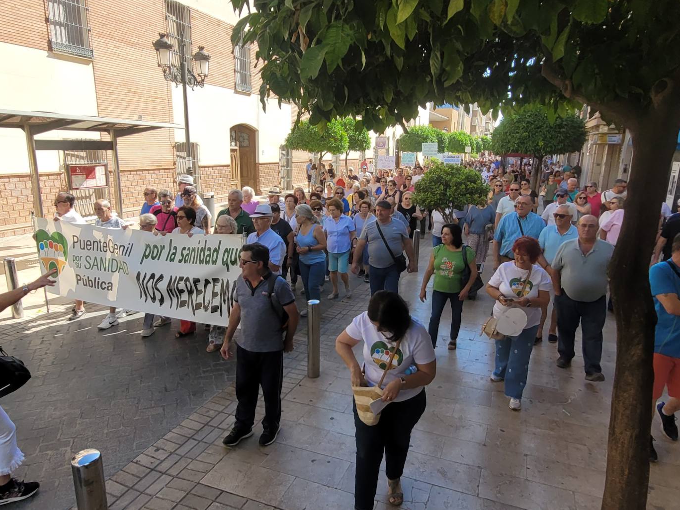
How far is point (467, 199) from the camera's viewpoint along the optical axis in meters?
8.63

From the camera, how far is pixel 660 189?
2.48m

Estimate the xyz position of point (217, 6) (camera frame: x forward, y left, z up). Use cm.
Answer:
(2200, 572, 1168)

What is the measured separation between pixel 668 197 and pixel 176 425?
1347 centimetres

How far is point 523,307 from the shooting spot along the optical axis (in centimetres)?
467

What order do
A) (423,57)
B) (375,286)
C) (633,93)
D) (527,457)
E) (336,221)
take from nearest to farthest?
(633,93), (423,57), (527,457), (375,286), (336,221)

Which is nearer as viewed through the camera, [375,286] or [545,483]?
[545,483]

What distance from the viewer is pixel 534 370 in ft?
18.7

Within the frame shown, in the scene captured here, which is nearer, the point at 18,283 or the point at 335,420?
the point at 335,420

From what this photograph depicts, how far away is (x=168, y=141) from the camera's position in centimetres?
1924

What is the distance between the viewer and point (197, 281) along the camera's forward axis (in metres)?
5.91

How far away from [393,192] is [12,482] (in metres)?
9.70

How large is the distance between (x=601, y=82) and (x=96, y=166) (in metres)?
11.9

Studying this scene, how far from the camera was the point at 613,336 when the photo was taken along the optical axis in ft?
22.1

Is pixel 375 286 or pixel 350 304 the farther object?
pixel 350 304

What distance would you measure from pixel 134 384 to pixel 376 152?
62.3 feet

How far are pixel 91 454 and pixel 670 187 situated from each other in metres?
14.1

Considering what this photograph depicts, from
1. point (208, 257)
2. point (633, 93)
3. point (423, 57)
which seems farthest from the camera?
point (208, 257)

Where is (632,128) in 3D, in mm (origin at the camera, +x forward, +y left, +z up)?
(2641, -1648, 714)

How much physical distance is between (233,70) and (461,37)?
915 inches

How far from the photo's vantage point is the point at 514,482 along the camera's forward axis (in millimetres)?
3762

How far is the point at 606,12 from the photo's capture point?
80.9 inches

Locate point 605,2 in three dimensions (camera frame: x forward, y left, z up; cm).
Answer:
(202, -114, 109)
